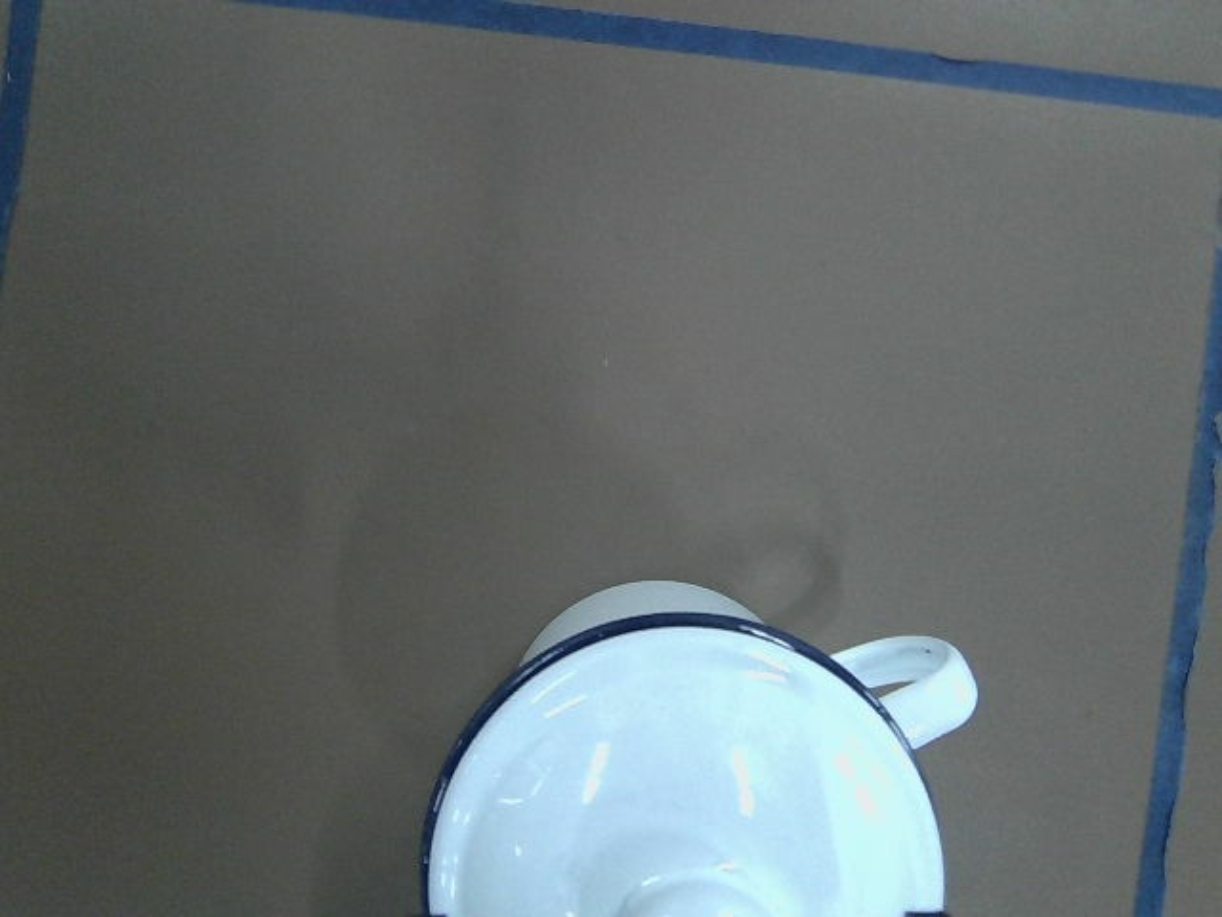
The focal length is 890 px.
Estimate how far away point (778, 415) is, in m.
0.287
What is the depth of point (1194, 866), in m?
0.288
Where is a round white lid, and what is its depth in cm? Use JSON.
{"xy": [690, 801], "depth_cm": 17.3}
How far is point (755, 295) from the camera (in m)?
0.286
